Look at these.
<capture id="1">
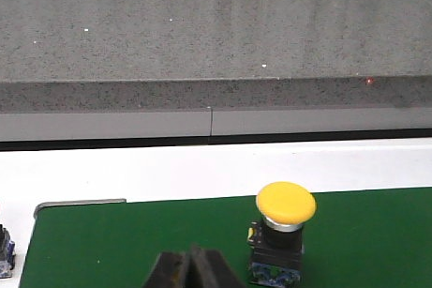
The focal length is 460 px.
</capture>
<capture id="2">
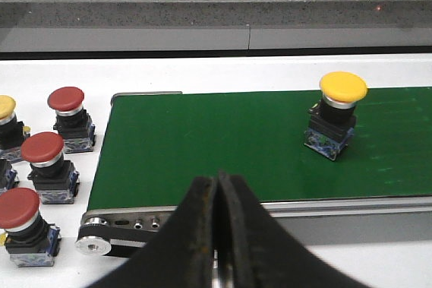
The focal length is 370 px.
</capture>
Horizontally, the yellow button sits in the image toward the right.
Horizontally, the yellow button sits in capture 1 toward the right.
